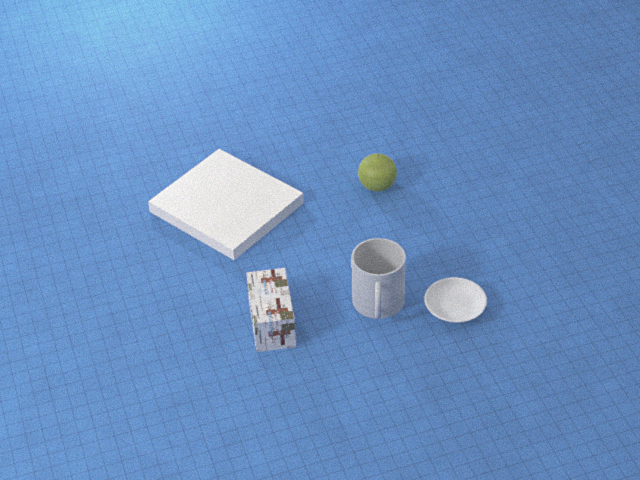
Tell me the distance from the camera to the mug at (378, 288). Use m. Leave out the unit. 2.22
What's the camera's distance to the box at (226, 203)? Use m. Leave out the unit. 2.48
Estimate the camera's range to the spot at pixel (261, 52). Use m. Leave out the unit. 2.87
How far is the bowl at (455, 300) from me, looking through this camera? Use m. Leave out the unit. 2.31
